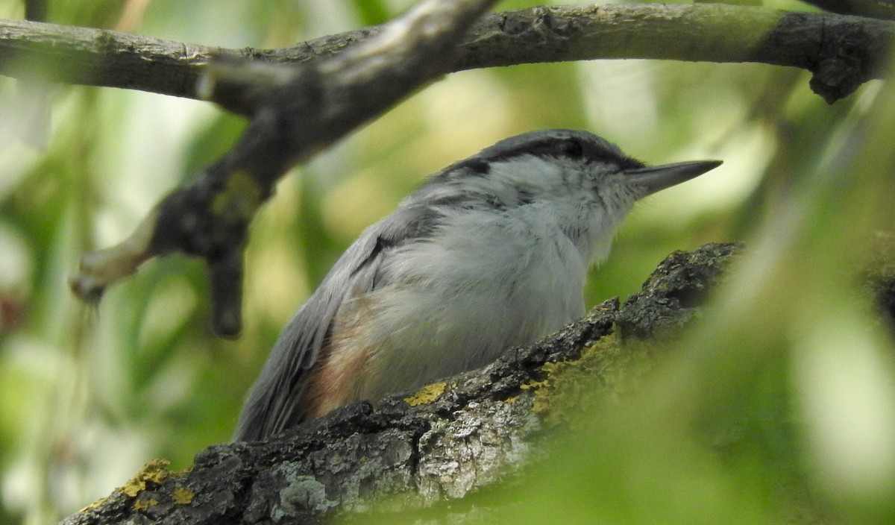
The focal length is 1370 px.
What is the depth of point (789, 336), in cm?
15.5
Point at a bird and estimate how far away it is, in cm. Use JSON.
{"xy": [456, 275], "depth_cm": 27.1}
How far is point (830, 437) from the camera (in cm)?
15.5
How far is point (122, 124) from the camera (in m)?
0.302
